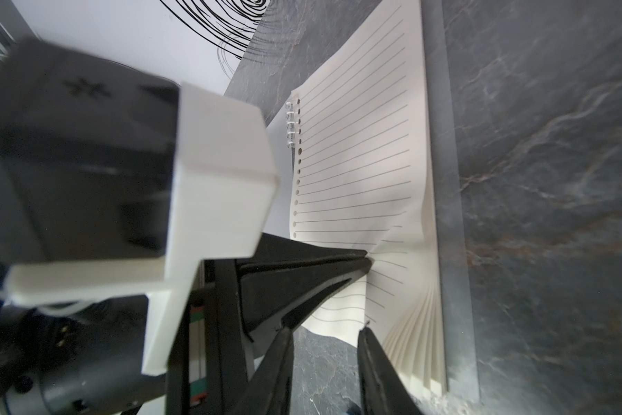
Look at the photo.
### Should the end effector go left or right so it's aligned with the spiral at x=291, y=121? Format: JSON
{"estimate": "left"}

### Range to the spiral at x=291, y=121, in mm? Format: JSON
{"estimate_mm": 252}

